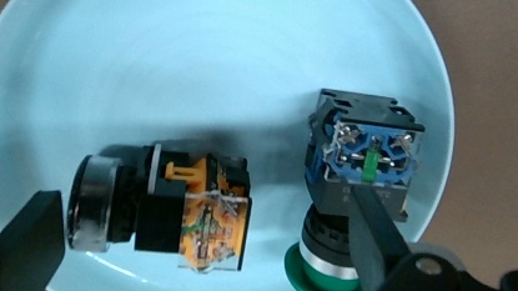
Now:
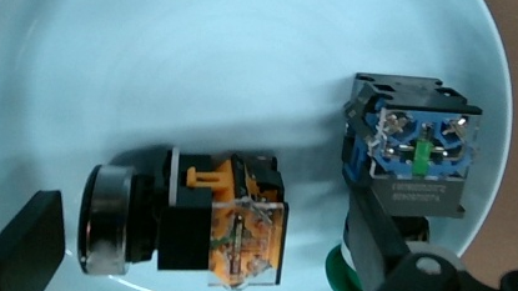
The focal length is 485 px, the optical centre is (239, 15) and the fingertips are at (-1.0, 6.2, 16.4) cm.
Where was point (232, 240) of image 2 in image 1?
[201, 228]
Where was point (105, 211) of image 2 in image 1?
[92, 195]
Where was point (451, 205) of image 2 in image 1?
[395, 210]
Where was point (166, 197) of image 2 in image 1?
[145, 186]
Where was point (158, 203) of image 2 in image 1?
[138, 190]
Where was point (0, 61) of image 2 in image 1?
[10, 59]
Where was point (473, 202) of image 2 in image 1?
[416, 209]
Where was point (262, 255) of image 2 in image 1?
[227, 243]
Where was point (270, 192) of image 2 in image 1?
[237, 188]
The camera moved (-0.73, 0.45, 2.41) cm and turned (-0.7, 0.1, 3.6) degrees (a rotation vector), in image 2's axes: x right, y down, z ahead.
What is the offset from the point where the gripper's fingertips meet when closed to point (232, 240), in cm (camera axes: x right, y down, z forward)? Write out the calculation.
In image 1: (201, 228)
Lens distortion: small
Corrected for the turn = (201, 228) rotated by (0.7, -0.1, -3.6) degrees = (214, 223)
Disparity in x = 214 - 232 = -18 px
Pixels from centre = 214 - 239 = -25 px
Depth = (focal length · move right - pixels from centre · move ahead) / disparity = (485 · (-0.73) - (-25) · 2.41) / (-18) = (-354.05 - (-60.25)) / (-18) = -293.8 / (-18) = 16.3 cm
Right of the camera = (x - centre x) · depth / focal length = (232 - 239) · 16.3 / 485 = -0.2 cm
Down from the camera = (y - centre y) · depth / focal length = (240 - 15) · 16.3 / 485 = 7.6 cm
From the fingertips = (right, down, depth) - fingertips = (-0.2, 7.6, 16.3) - (-1.0, 6.2, 16.4) = (0.8, 1.4, -0.1) cm
Would the fingertips close on that exact spot? maybe
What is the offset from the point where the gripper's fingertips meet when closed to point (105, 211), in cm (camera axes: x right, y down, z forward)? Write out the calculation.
In image 1: (92, 195)
Lens distortion: small
Corrected for the turn = (92, 195) rotated by (0.7, -0.1, -3.6) degrees = (103, 197)
Disparity in y = 197 - 211 = -14 px
Pixels from centre = 197 - 15 = 182 px
Depth = (focal length · move down - pixels from centre · move ahead) / disparity = (485 · 0.45 - 182 · 2.41) / (-14) = (218.25 - 438.62) / (-14) = -220.37 / (-14) = 15.7 cm
Right of the camera = (x - centre x) · depth / focal length = (105 - 239) · 15.7 / 485 = -4.3 cm
Down from the camera = (y - centre y) · depth / focal length = (211 - 15) · 15.7 / 485 = 6.3 cm
From the fingertips = (right, down, depth) - fingertips = (-4.3, 6.3, 15.7) - (-1.0, 6.2, 16.4) = (-3.3, 0.1, -0.7) cm
Would the fingertips close on that exact spot? maybe
